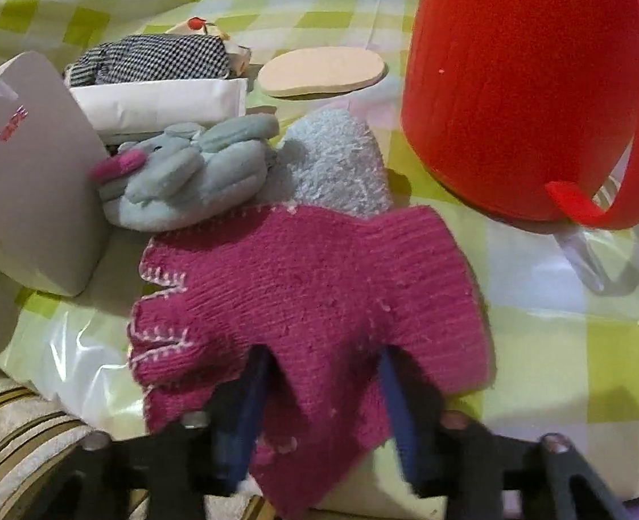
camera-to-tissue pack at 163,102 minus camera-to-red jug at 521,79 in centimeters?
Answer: About 7.6 cm.
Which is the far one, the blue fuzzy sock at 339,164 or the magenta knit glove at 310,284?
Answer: The blue fuzzy sock.
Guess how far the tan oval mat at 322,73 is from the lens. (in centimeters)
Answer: About 23.1 cm.
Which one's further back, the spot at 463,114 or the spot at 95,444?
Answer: The spot at 463,114.
